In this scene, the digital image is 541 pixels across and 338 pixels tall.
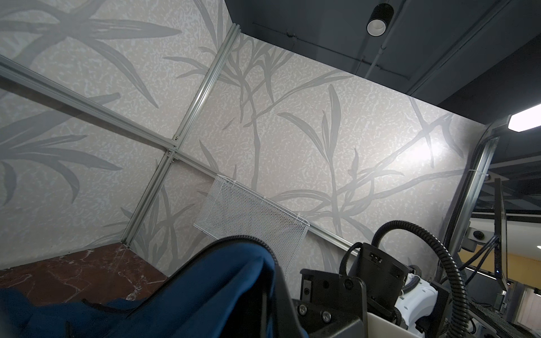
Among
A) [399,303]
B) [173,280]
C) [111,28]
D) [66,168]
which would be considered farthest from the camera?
[66,168]

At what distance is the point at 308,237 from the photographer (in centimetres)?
68.4

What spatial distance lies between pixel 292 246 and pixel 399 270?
0.429 metres

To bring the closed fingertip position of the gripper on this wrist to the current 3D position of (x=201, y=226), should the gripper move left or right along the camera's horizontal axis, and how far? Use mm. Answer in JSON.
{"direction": "left", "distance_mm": 228}

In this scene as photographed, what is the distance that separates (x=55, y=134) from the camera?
43.8 cm

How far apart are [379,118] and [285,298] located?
79.6 centimetres

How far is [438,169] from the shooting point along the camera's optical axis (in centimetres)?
66.6

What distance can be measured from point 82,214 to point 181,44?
0.587 m

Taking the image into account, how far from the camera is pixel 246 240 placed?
0.107 m

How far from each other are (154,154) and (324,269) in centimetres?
74.1

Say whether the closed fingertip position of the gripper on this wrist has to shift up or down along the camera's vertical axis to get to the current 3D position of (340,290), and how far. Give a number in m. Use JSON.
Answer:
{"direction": "down", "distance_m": 0.053}

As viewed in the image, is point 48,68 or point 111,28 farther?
point 111,28

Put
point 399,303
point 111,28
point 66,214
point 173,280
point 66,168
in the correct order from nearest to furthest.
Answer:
point 173,280 → point 399,303 → point 111,28 → point 66,168 → point 66,214

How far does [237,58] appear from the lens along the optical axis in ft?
2.730

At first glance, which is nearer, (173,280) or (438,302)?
(173,280)

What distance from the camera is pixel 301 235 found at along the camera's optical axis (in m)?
0.625

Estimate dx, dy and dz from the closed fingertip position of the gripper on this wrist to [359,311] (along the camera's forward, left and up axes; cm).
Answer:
(6.4, -7.6, -6.1)

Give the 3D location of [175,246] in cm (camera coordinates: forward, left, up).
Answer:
(74.1, 36.6, -28.6)

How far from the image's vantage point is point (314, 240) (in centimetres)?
68.0

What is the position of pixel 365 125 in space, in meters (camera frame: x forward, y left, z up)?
(0.719, -0.365, 0.151)

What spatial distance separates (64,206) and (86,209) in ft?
0.206

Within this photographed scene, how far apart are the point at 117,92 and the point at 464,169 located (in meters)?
1.119

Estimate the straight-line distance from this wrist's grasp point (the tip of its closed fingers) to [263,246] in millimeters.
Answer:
15

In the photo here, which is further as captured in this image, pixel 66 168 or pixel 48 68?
pixel 66 168

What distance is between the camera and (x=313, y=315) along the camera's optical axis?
163mm

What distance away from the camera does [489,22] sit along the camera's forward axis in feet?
5.649

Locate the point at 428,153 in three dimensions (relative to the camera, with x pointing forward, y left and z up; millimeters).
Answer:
(677, -566, 51)
